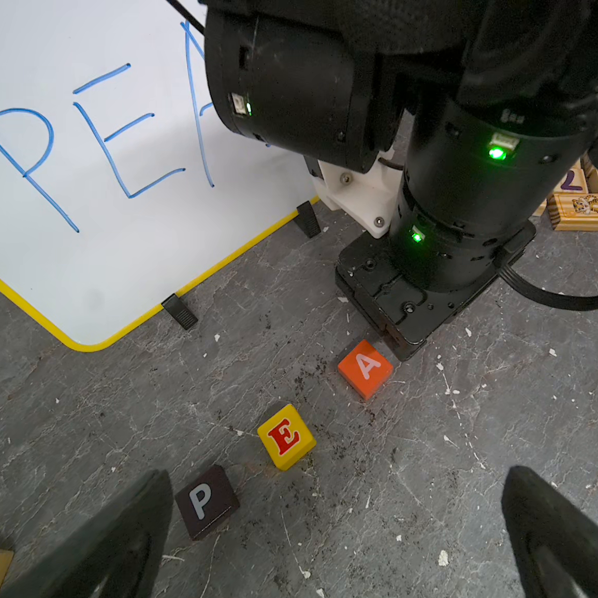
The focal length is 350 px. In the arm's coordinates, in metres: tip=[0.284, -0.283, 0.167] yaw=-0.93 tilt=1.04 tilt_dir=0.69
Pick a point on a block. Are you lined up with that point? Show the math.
Block: pixel (365, 368)
Going straight down, the gripper lands at: (357, 517)
Offset right in the image: about 0.009 m
Offset up in the image: about 0.088 m
Image right, in the arm's axes = (cos(yaw), sin(yaw)) = (cos(-0.93), sin(-0.93)) = (0.598, -0.802)
Image up, in the arm's axes = (-sin(yaw), cos(yaw)) = (0.802, 0.598)
Move = offset right * image right + offset up * image up = 0.009 * (0.598, -0.802) + 0.088 * (0.802, 0.598) = (0.076, 0.045) m
Target = tip + move = (0.284, -0.283) + (0.076, 0.045) = (0.360, -0.238) m
Length of the move = sqrt(0.076^2 + 0.045^2) = 0.088 m
Lined up (within 0.02 m)? 0.088 >= 0.02, so no
